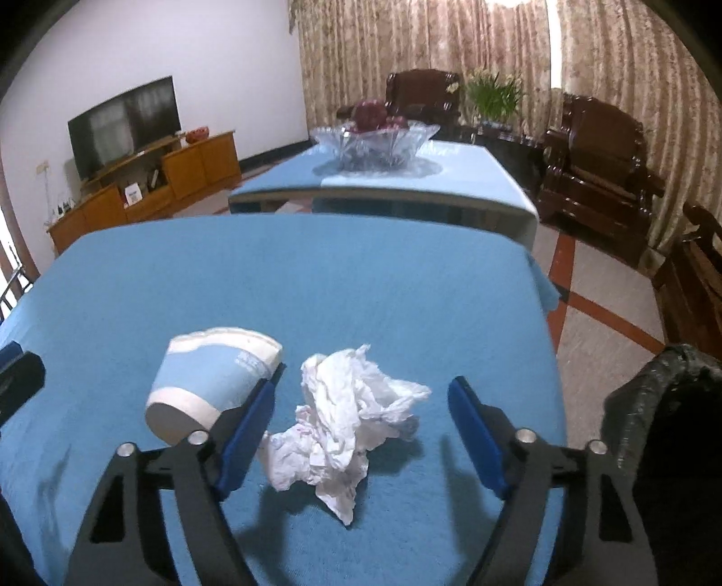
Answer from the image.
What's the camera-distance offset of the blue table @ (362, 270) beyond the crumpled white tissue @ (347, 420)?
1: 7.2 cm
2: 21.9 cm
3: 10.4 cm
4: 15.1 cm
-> 4
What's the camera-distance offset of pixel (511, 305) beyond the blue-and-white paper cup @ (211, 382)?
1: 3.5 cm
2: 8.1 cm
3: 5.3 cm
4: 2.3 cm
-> 2
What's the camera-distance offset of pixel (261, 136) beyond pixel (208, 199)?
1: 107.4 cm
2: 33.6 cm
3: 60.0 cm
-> 3
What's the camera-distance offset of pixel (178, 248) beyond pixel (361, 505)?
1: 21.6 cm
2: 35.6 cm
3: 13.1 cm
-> 1
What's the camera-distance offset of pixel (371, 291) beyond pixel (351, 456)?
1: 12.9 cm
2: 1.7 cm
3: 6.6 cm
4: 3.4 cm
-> 1
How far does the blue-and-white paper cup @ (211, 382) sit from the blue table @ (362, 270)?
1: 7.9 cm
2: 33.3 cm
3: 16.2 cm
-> 3
